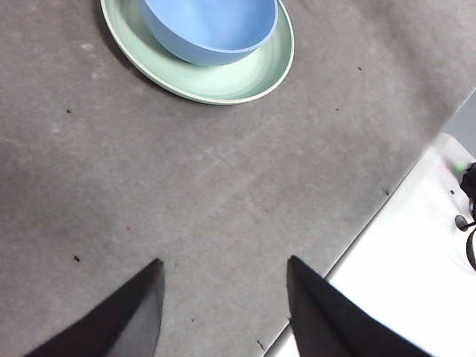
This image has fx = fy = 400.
[request] Please report the left/right offset of the bowl near (x=202, y=8) from the gripper. Reply in plain English.
[reply] It's 0.027 metres to the left.
[request] Along the gripper's forward direction, how far do the fingertips have left to the bowl near (x=202, y=8)? Reply in plain English.
[reply] Something like 0.359 metres.
[request] Where does the plate near (x=238, y=79) sit laterally compared with the fingertips? Reply in plain English.
[reply] 0.011 metres to the right to line up with the plate near (x=238, y=79).
[request] how about the bowl near (x=202, y=8), up or down from the gripper's centerline in the gripper cam? Reply in plain English.
[reply] I'd say up.
